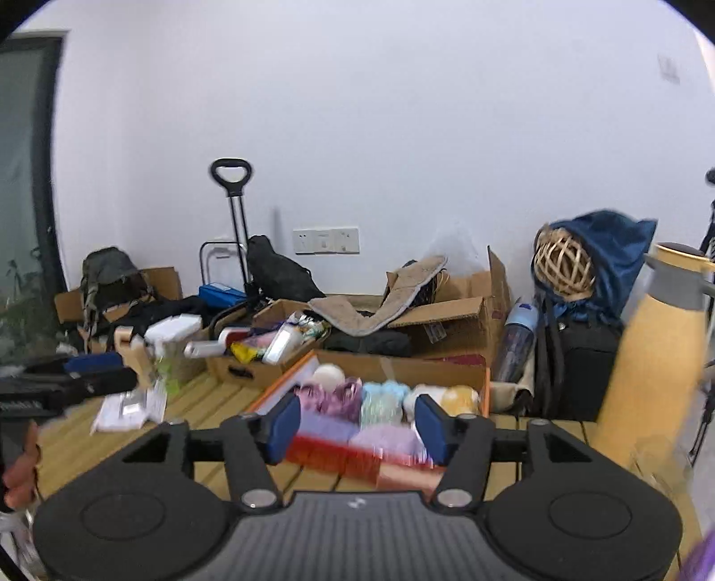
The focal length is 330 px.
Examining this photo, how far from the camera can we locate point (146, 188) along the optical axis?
54.82 inches

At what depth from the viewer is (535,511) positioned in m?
0.048

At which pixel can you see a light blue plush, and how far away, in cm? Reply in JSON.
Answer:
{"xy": [384, 396], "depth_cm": 50.1}

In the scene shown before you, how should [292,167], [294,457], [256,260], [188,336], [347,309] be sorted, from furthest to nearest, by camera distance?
[292,167] → [256,260] → [347,309] → [188,336] → [294,457]

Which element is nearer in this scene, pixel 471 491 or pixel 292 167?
pixel 471 491

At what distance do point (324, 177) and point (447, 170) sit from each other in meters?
0.425

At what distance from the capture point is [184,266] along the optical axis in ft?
4.801

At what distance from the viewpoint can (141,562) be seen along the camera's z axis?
32mm

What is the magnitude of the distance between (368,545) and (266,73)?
4.665 ft

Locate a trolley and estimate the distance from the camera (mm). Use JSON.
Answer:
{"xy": [235, 224], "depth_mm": 971}

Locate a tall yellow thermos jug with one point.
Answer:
(662, 340)

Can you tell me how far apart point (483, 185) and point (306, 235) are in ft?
2.114

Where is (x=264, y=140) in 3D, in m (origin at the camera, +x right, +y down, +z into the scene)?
(-0.364, -0.698, 1.101)

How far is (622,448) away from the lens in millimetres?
310

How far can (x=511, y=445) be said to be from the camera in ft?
0.280

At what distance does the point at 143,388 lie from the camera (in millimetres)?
652

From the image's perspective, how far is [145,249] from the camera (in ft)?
5.044

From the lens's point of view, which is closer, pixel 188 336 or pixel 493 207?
pixel 188 336

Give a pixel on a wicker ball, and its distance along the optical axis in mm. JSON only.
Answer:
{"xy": [563, 264], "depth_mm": 749}

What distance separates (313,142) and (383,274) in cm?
53.6

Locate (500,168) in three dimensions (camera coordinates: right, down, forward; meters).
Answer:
(0.427, -0.467, 0.862)

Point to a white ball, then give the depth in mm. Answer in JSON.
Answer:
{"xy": [329, 376], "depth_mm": 585}

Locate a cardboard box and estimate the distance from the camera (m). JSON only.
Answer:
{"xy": [402, 364], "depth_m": 0.583}
